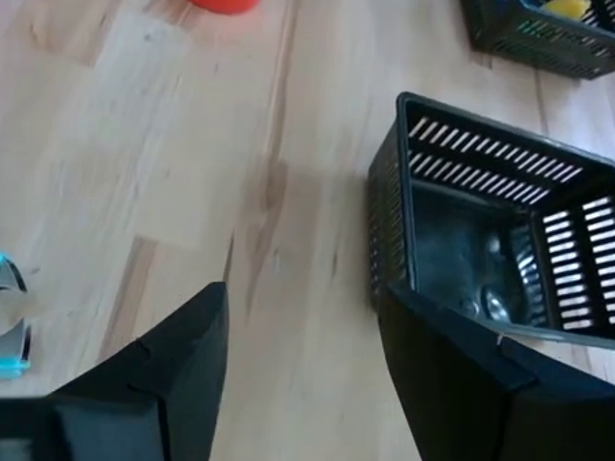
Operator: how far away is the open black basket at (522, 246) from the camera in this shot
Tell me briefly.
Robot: The open black basket at (522, 246) sits about 29.5 cm away.
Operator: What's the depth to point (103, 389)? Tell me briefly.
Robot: I'd say 5.8 cm.
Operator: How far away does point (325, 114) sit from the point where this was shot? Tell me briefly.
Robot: Point (325, 114) sits about 27.0 cm away.
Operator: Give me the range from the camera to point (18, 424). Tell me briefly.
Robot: About 3.3 cm from the camera.
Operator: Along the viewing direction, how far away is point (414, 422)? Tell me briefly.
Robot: 9.0 cm from the camera.
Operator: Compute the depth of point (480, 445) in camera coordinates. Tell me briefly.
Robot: Close to 6.8 cm.
